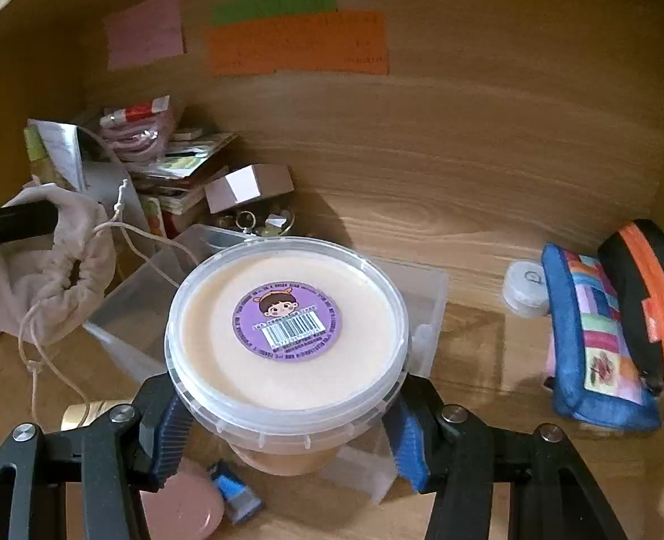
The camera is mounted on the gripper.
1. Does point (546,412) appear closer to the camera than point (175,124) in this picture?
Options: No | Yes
Yes
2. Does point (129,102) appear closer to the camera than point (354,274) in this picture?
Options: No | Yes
No
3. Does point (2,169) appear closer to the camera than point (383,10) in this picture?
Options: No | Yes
No
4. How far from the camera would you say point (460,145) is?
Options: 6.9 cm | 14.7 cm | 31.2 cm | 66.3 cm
31.2 cm
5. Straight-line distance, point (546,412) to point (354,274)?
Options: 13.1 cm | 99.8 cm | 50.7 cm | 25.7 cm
25.7 cm
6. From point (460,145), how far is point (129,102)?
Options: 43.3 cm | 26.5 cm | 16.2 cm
43.3 cm
